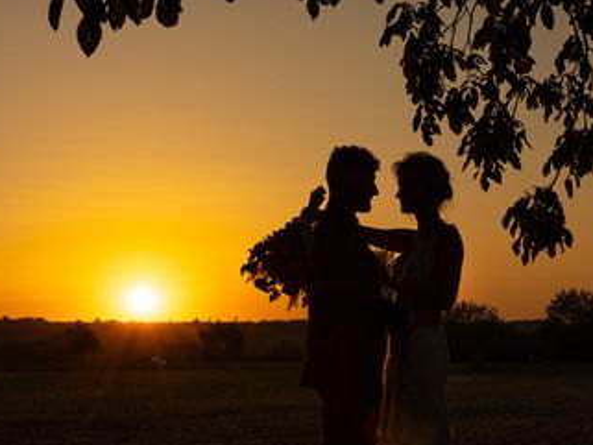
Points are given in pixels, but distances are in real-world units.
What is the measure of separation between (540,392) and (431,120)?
3766 centimetres

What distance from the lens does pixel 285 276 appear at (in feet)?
22.2

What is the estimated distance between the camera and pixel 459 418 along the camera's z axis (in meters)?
30.9

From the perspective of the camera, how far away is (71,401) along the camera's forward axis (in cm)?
3730

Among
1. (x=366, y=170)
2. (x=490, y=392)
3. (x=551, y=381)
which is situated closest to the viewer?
(x=366, y=170)

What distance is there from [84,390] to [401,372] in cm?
3874

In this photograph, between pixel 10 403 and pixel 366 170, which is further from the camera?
pixel 10 403

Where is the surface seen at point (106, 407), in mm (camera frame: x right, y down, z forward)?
(-5831, 5671, 34315)

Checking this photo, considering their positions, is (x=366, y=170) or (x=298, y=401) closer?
(x=366, y=170)

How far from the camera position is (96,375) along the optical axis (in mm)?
57666

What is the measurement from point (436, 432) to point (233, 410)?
26.8 metres

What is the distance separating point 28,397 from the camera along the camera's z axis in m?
39.7

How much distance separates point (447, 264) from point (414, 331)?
0.48 m

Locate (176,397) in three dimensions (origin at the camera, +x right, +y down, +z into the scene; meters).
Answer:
(-4.23, 6.20, 39.73)

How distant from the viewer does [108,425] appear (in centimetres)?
2716

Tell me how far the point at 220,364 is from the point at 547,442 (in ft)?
177

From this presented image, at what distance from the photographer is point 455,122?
771cm

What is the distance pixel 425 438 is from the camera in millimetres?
7039

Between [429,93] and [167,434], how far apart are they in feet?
59.5

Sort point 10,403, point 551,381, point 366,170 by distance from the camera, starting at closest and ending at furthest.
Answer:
point 366,170
point 10,403
point 551,381

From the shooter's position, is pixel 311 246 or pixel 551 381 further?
pixel 551 381

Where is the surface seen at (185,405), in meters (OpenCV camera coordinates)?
(-3.50, 5.80, 35.65)

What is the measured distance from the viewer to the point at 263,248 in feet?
22.6
